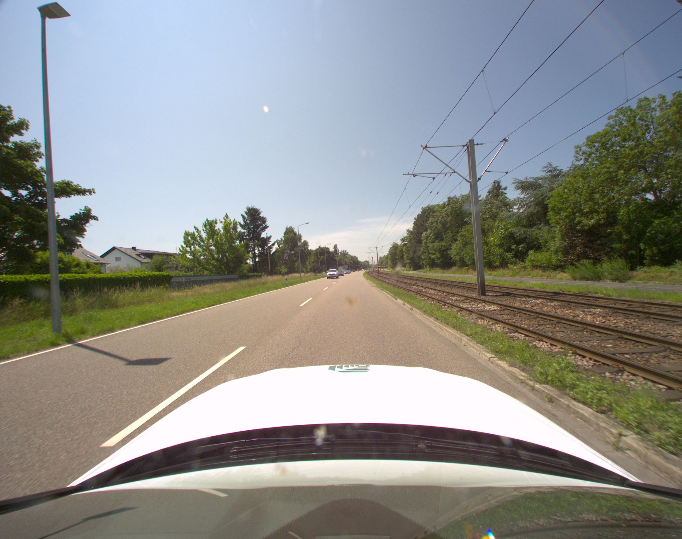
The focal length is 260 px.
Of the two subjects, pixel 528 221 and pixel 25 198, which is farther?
pixel 528 221

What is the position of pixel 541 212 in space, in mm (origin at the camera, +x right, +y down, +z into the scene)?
(19385, -5406, 25254)

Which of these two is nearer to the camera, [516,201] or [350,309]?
[350,309]

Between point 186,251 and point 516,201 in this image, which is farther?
point 186,251

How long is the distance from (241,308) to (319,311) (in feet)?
12.5

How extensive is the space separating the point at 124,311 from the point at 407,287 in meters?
16.2

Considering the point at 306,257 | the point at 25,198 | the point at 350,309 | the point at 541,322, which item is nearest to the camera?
the point at 541,322

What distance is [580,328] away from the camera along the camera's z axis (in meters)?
5.65

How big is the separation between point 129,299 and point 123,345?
913cm

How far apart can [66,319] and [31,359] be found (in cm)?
446

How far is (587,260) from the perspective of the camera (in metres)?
17.6

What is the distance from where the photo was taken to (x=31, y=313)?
28.8ft

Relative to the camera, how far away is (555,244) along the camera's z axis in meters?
21.5

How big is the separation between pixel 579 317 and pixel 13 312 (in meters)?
17.1

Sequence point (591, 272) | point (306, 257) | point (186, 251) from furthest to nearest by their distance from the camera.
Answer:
point (306, 257), point (186, 251), point (591, 272)

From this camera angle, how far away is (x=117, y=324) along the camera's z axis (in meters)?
7.54

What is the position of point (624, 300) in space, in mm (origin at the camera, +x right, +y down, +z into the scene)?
(8923, 1037, 8175)

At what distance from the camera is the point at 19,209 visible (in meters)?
10.3

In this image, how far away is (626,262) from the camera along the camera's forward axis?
15.1 metres

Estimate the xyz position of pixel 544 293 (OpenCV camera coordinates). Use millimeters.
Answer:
(8864, 1133, 11388)

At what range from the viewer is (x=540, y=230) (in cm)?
2371

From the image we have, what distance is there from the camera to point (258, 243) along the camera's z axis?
183 feet

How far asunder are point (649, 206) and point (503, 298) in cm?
1553
